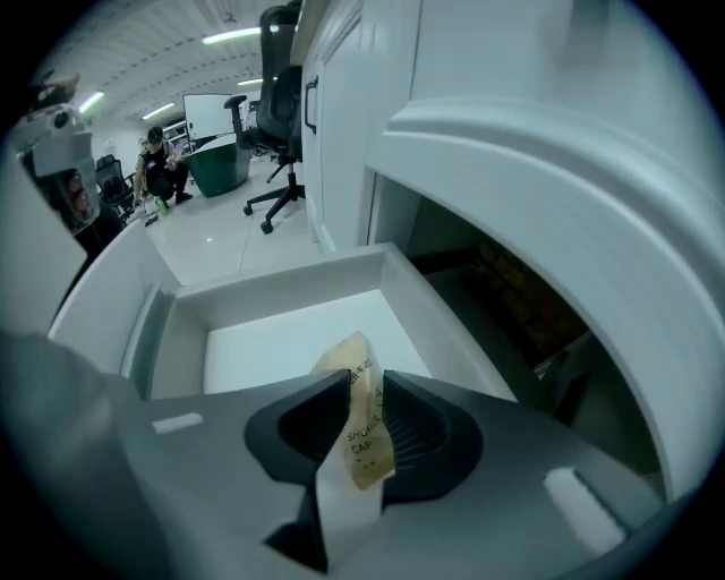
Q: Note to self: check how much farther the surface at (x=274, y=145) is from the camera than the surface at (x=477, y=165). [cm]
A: 58.5
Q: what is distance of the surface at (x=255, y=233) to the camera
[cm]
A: 85.4
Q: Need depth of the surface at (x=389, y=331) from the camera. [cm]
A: 17.5
